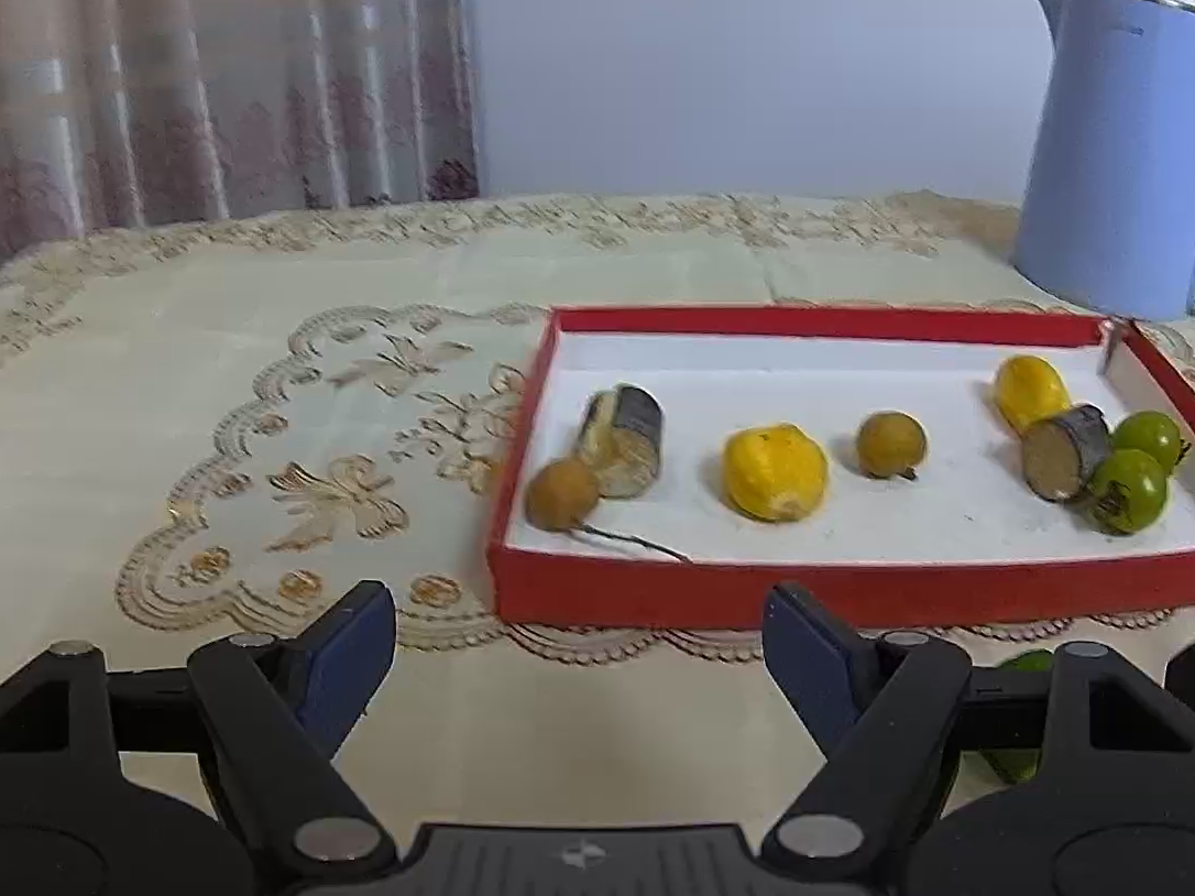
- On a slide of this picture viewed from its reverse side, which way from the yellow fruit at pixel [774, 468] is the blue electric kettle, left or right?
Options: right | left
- left
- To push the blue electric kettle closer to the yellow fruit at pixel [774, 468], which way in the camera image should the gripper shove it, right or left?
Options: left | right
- left
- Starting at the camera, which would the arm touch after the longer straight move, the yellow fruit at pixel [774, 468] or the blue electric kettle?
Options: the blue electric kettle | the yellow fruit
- the blue electric kettle
